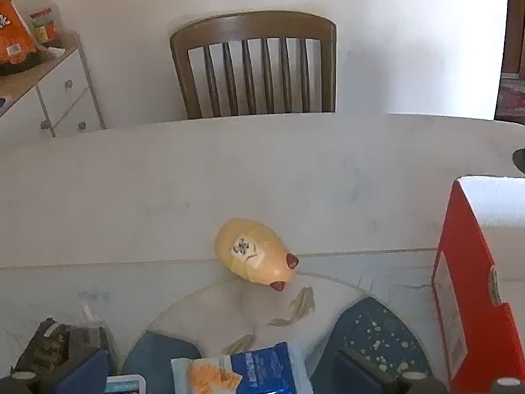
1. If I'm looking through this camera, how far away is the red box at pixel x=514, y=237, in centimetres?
Roughly 30.3cm
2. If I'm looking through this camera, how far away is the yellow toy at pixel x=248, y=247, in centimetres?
Roughly 35.7cm
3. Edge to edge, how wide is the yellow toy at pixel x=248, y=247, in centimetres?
Roughly 4.7cm
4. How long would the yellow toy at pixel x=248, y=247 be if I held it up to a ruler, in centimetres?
Roughly 7.3cm
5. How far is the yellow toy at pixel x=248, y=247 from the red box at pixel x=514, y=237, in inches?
Roughly 9.0in
